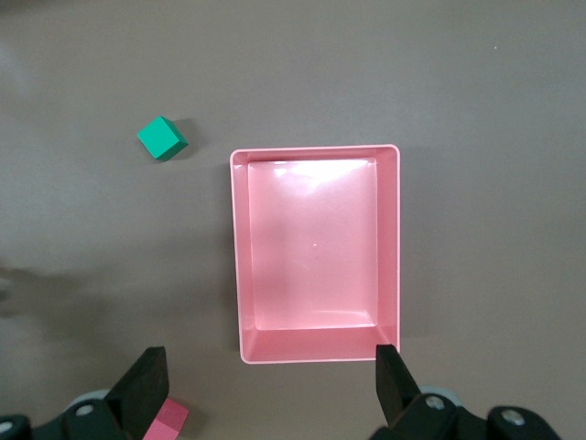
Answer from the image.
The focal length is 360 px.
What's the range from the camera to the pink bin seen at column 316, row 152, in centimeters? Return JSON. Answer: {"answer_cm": 54.1}
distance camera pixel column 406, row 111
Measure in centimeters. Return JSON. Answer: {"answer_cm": 58.6}
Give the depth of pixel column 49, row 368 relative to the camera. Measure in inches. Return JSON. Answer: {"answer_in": 25.4}
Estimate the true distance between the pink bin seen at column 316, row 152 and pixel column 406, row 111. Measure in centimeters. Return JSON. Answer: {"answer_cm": 17.7}
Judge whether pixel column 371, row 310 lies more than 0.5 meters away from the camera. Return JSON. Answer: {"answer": true}
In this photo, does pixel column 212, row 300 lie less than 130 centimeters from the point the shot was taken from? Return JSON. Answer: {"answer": true}
